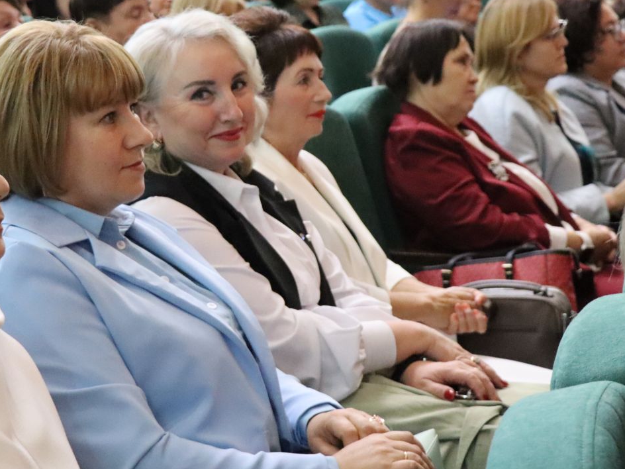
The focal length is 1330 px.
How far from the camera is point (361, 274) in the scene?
3012 millimetres

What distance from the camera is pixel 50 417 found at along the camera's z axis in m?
1.73

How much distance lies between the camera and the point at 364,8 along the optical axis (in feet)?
20.3

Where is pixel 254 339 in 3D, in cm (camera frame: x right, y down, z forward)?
(-9, 16, 209)

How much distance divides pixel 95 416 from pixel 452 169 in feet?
5.93

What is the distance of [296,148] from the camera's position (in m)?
3.00

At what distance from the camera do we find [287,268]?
2.53m

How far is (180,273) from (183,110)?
425mm

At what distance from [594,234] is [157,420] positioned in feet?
6.99

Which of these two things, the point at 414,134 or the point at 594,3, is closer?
the point at 414,134

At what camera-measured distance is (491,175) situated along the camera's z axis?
3.62m

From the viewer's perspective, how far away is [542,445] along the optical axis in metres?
1.33

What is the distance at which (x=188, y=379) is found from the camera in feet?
6.37

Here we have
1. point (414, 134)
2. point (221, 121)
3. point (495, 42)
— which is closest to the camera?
point (221, 121)

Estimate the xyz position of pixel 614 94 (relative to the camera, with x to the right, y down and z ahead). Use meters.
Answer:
(1.02, -0.47, 4.50)

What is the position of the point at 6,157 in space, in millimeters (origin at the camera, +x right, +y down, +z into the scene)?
(-455, -115, 1953)

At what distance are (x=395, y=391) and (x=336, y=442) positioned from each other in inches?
18.2

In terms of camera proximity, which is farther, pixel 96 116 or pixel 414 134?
pixel 414 134

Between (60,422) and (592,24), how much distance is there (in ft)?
10.2

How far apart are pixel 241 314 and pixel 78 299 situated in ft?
1.02

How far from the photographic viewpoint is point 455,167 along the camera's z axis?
11.4 ft

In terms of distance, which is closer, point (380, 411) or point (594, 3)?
point (380, 411)

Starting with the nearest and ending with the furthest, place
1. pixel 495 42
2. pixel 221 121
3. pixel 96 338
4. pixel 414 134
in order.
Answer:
pixel 96 338 → pixel 221 121 → pixel 414 134 → pixel 495 42
